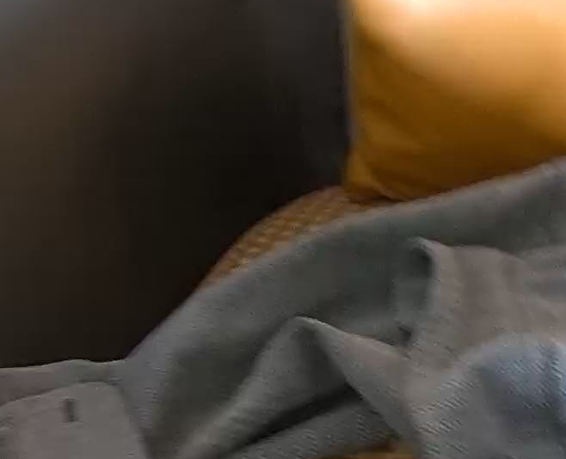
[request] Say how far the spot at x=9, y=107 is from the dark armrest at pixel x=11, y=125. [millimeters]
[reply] 10 mm.
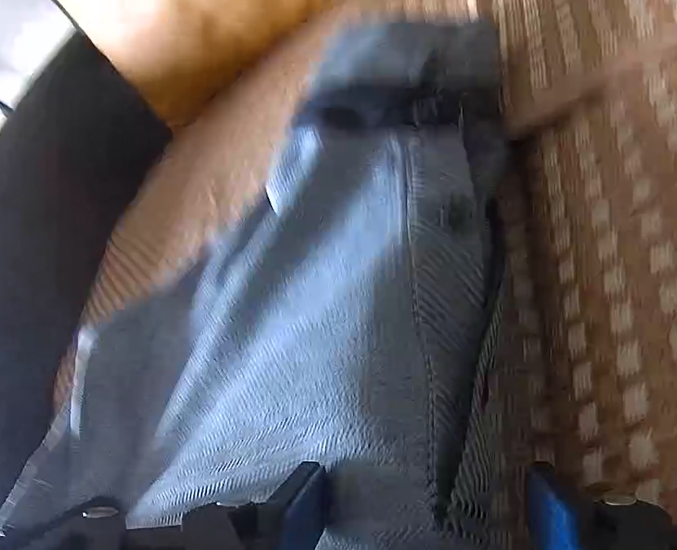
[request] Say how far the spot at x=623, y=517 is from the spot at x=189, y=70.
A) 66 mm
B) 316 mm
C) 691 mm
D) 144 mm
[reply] C
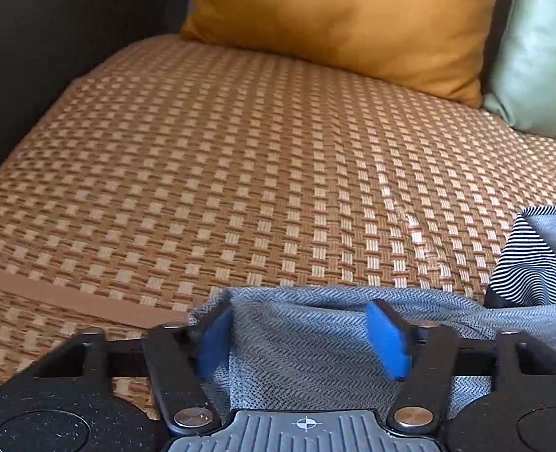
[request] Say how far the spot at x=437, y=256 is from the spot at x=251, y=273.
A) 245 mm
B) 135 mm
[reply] B
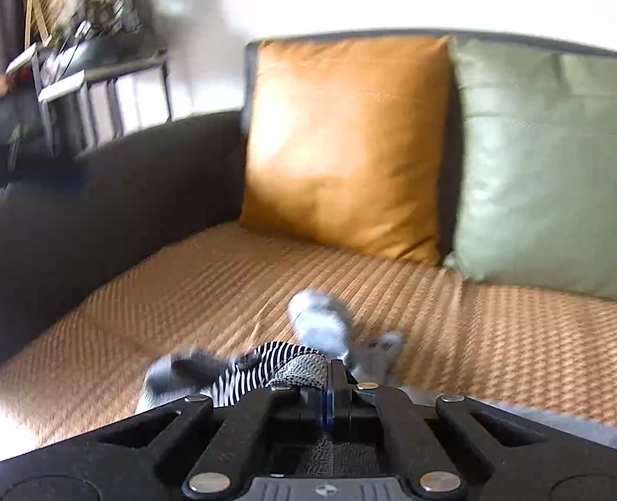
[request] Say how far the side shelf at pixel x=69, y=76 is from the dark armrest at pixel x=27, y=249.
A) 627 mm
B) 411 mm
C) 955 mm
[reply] A
